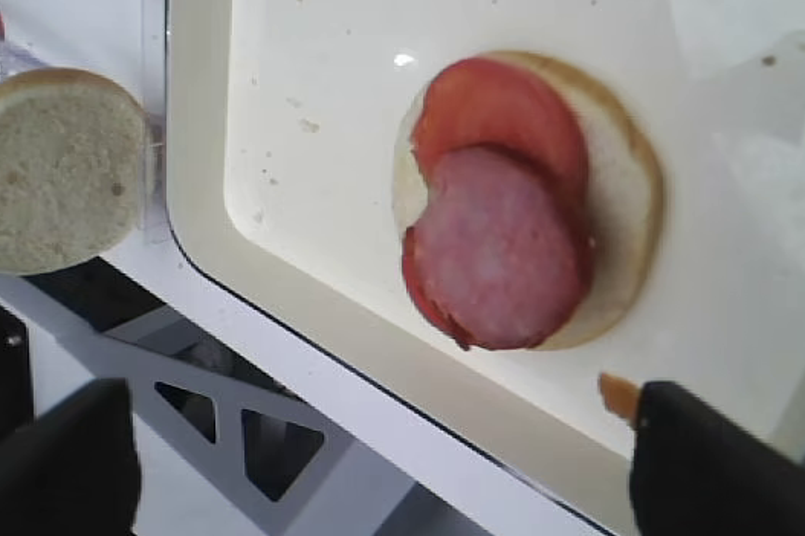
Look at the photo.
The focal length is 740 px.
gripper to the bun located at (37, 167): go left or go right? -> left
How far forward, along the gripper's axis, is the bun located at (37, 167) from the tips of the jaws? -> 195 millimeters
